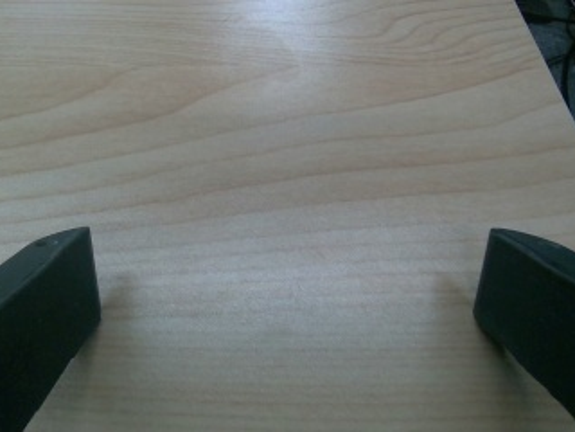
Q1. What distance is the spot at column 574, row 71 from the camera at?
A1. 1.185m

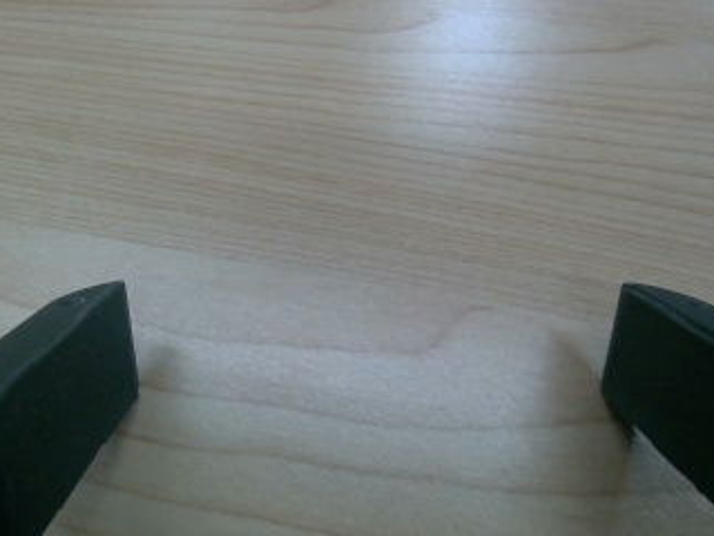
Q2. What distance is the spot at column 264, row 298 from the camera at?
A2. 0.104m

